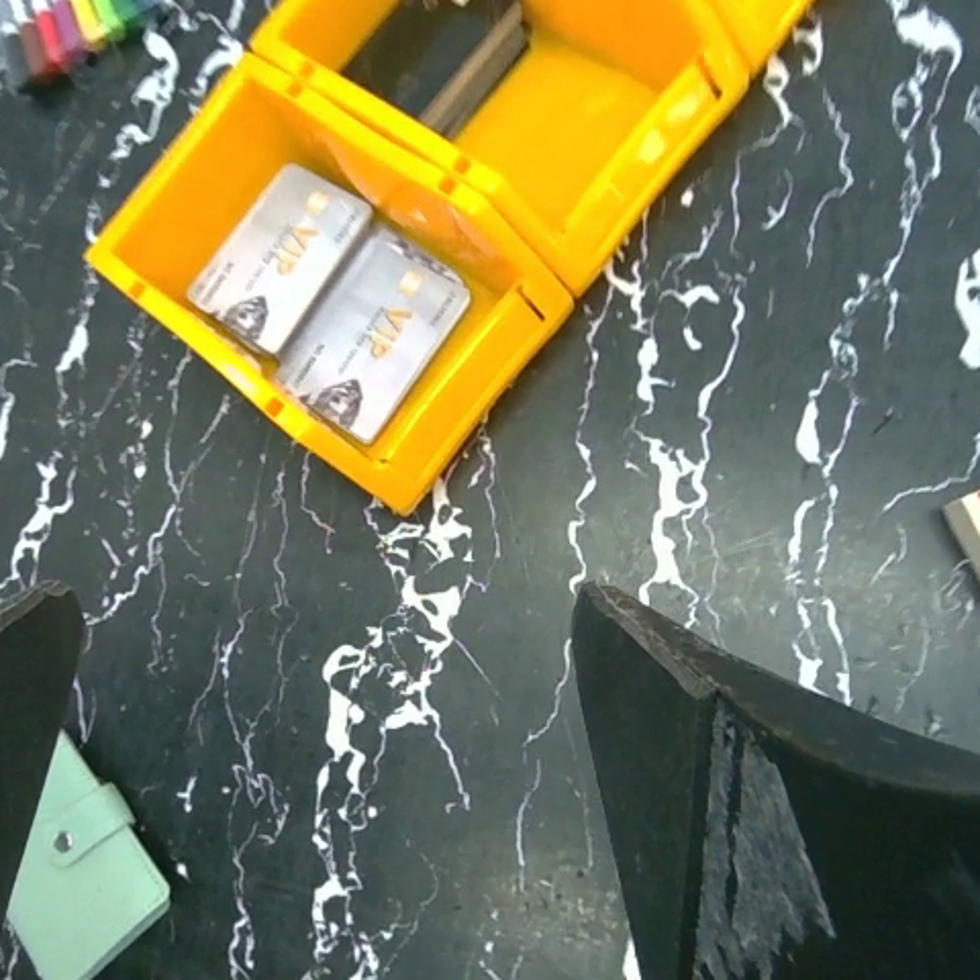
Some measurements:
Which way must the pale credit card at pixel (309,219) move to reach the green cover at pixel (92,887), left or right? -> Left.
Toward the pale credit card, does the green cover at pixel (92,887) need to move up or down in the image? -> Up.
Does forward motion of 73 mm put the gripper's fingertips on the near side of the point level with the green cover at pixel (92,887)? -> No.
